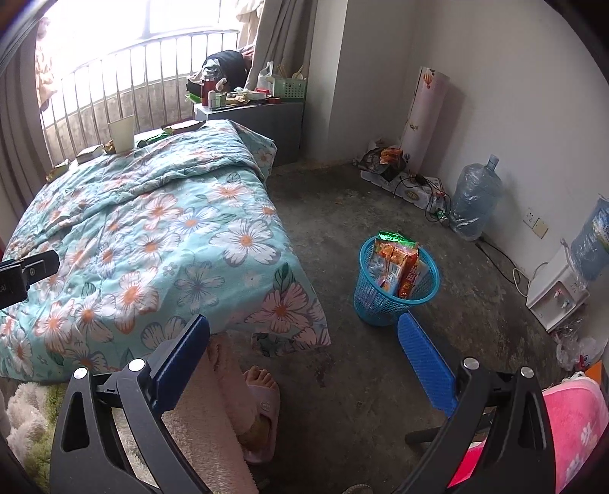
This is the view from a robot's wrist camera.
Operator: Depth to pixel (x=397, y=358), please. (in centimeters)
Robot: about 64.2 centimeters
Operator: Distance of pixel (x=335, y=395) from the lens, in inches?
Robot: about 22.1 inches
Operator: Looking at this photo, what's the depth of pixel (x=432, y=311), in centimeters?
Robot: about 77.0 centimeters
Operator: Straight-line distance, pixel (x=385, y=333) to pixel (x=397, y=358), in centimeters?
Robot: about 9.7 centimeters
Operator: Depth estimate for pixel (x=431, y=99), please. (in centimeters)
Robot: about 97.1 centimeters
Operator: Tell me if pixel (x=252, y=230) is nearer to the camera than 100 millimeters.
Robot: nope
